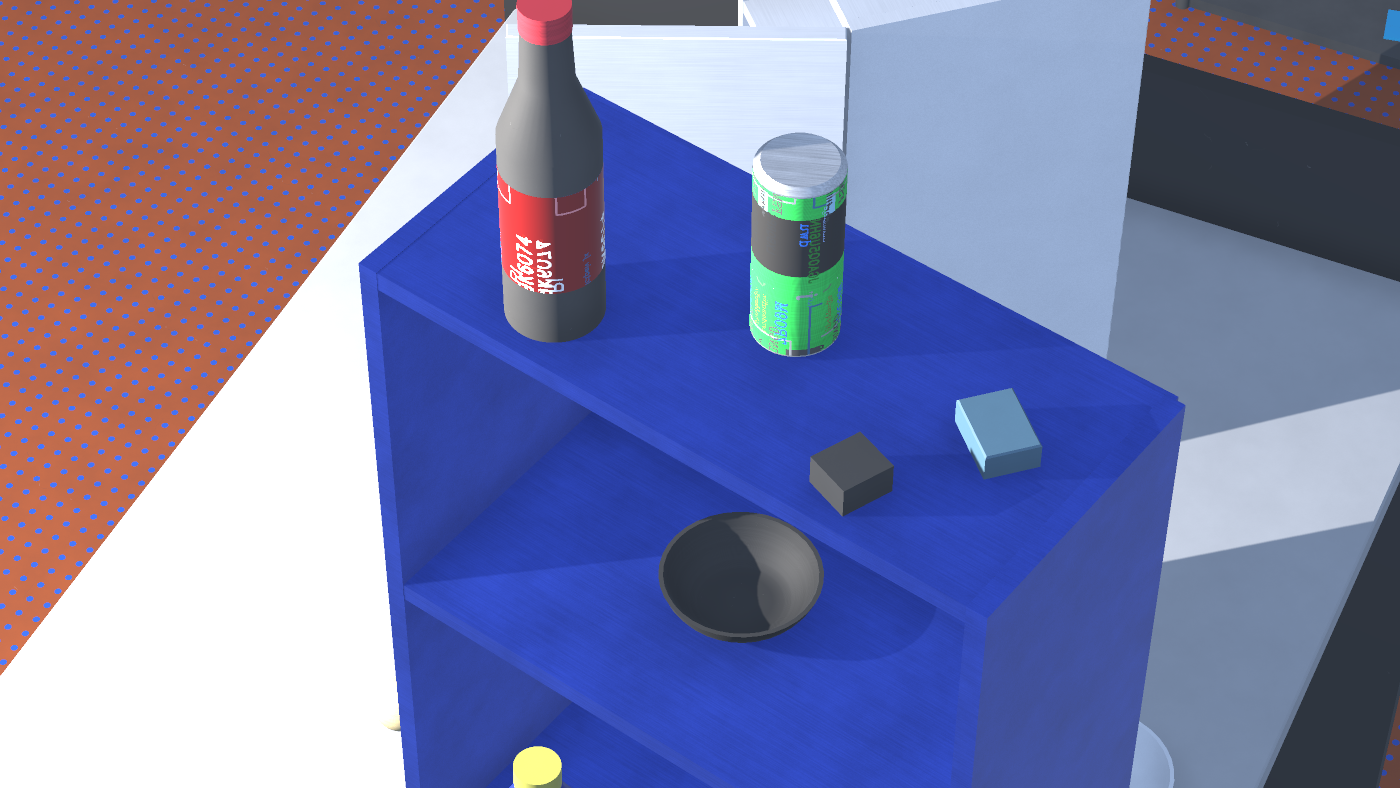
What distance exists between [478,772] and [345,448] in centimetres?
37.0

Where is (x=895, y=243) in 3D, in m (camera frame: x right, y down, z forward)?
(0.140, -0.108, 2.579)

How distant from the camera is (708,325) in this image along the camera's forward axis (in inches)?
82.72

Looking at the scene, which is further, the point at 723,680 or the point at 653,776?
the point at 653,776

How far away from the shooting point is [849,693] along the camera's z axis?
2.274 metres

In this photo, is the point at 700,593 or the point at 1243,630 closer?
the point at 700,593

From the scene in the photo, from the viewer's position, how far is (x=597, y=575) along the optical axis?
2.341m

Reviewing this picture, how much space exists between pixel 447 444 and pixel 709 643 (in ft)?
0.689

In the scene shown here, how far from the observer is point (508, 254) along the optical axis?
2057 mm

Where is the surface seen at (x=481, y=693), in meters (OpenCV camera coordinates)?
(-0.152, 0.208, 2.501)

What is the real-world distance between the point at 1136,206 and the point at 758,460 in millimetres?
1061

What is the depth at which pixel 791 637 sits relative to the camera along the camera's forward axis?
230.5 cm

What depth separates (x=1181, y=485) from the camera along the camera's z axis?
2798 millimetres

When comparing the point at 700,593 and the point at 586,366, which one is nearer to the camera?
the point at 586,366

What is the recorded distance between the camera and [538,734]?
2.608 metres

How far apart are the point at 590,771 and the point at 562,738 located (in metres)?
0.037

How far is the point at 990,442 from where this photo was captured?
6.601 feet
